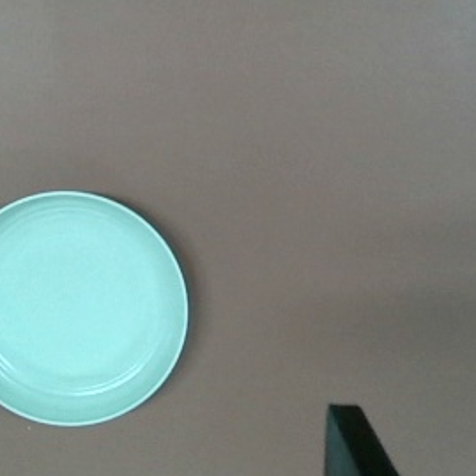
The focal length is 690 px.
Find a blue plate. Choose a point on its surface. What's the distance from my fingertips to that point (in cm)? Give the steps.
Where the fingertips would meet: at (130, 420), depth ≈ 16.4 cm
Blue plate: at (68, 292), depth ≈ 57.9 cm
Forward = object depth - fingertip depth = 57.9 - 16.4 = 41.5 cm
Right of the fingertips ≈ -8.0 cm
Down from the fingertips ≈ 4.3 cm
Distance = sqrt(forward^2 + right^2 + down^2) = sqrt(41.5^2 + (-8.0)^2 + 4.3^2) = 42.5 cm
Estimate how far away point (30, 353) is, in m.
0.585
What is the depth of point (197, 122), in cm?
56.6
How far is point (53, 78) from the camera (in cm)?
56.5
